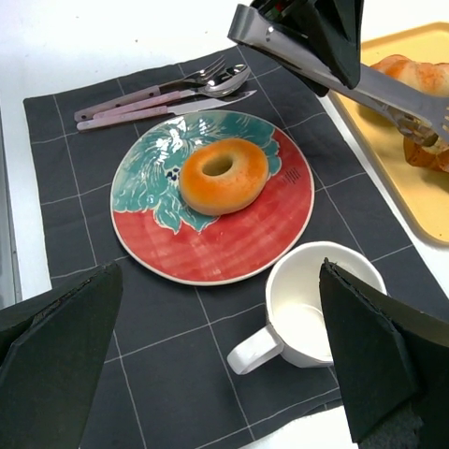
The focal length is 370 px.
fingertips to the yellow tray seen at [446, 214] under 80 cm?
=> yep
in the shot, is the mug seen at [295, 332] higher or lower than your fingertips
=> lower
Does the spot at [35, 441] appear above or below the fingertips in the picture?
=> below
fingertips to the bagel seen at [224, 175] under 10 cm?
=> nope
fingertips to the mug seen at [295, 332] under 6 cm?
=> nope
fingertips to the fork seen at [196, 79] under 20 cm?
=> nope
